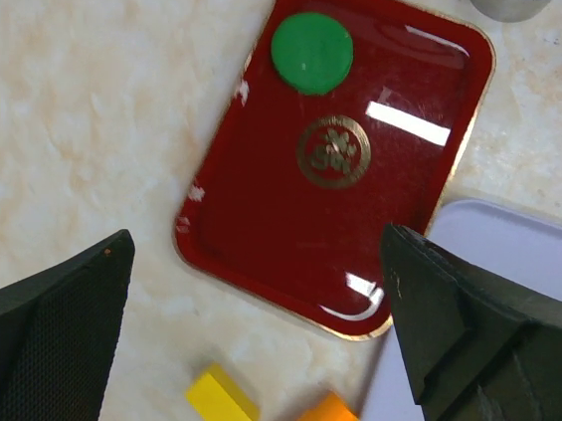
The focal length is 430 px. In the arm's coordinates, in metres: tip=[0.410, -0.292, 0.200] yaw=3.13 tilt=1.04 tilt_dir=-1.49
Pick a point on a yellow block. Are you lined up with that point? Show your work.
Yellow block: at (216, 396)
Going straight down, the gripper lands at: (299, 246)
Error right in the image ~ -0.057 m
Error up in the image ~ -0.102 m
Image right, in the arm's axes = (cos(yaw), sin(yaw)) = (cos(3.13), sin(3.13)) = (-1.000, 0.012)
Image up, in the arm's axes = (-sin(yaw), cos(yaw)) = (-0.012, -1.000)
Move = error right * image right + error up * image up = -0.057 * (-1.000, 0.012) + (-0.102) * (-0.012, -1.000) = (0.058, 0.101) m
Target = tip + move = (0.410, -0.292) + (0.058, 0.101) = (0.468, -0.191) m
Length of the move = sqrt(0.058**2 + 0.101**2) = 0.116 m
Lined up (within 0.02 m)? 0.116 >= 0.02, so no
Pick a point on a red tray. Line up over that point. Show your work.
Red tray: at (281, 222)
Going straight down, the gripper lands at: (299, 246)
Error right in the image ~ -0.014 m
Error up in the image ~ 0.018 m
Image right, in the arm's axes = (cos(yaw), sin(yaw)) = (cos(3.13), sin(3.13)) = (-1.000, 0.012)
Image up, in the arm's axes = (-sin(yaw), cos(yaw)) = (-0.012, -1.000)
Move = error right * image right + error up * image up = -0.014 * (-1.000, 0.012) + 0.018 * (-0.012, -1.000) = (0.014, -0.018) m
Target = tip + move = (0.410, -0.292) + (0.014, -0.018) = (0.424, -0.310) m
Length of the move = sqrt(0.014**2 + (-0.018)**2) = 0.023 m
Lined up to begin with (within 0.02 m)? 0.023 >= 0.02, so no
